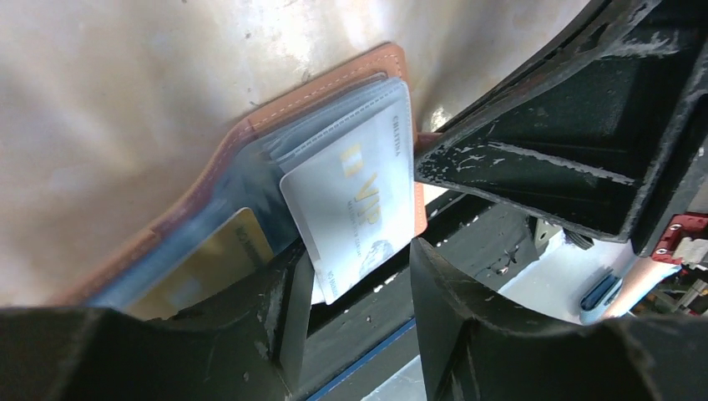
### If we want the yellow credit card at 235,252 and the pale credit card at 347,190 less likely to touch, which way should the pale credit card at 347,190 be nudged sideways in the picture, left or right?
right

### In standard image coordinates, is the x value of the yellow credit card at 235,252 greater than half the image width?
no

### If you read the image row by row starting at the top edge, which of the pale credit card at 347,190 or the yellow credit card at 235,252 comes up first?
the pale credit card

